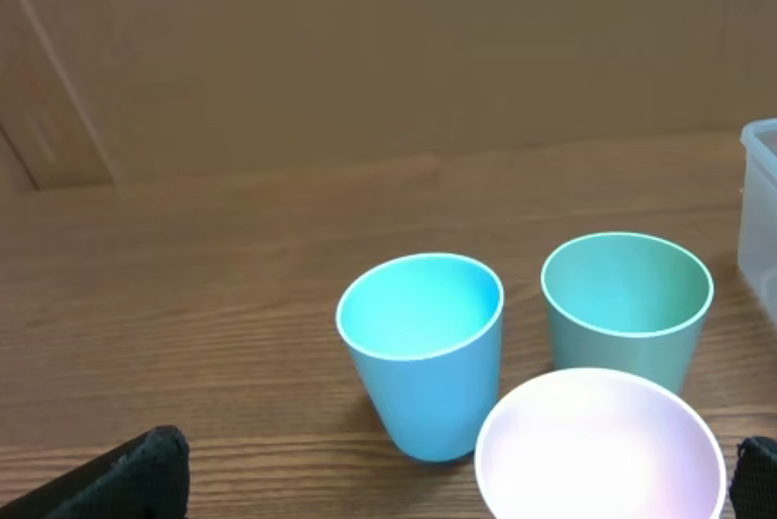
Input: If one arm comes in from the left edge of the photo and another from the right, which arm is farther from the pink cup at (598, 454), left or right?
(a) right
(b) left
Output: (b)
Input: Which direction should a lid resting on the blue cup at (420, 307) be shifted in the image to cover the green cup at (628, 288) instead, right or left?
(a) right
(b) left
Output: (a)
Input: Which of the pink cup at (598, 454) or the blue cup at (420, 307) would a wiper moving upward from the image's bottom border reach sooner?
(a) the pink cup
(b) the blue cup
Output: (a)
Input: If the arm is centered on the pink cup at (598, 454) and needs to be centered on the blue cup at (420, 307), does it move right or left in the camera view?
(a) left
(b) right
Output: (a)
